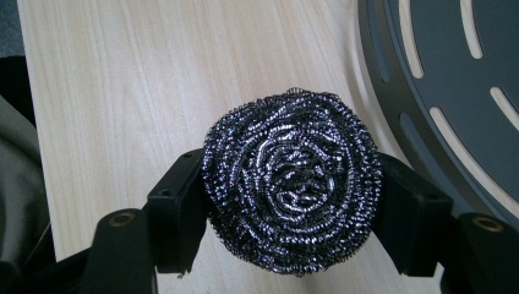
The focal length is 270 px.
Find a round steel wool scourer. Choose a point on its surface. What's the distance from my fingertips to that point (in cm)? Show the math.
Where the fingertips would meet: at (280, 162), depth ~ 11.2 cm
Round steel wool scourer: at (293, 168), depth ~ 6.3 cm
Ahead = object depth - fingertip depth = 6.3 - 11.2 = -4.9 cm
Right of the fingertips ~ -0.1 cm
Down from the fingertips ~ -0.1 cm
Total distance = sqrt(ahead**2 + right**2 + down**2) = sqrt((-4.9)**2 + (-0.1)**2 + (-0.1)**2) = 4.9 cm
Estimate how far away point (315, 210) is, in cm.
6.3
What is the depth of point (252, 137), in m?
0.07
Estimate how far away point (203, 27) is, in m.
0.19
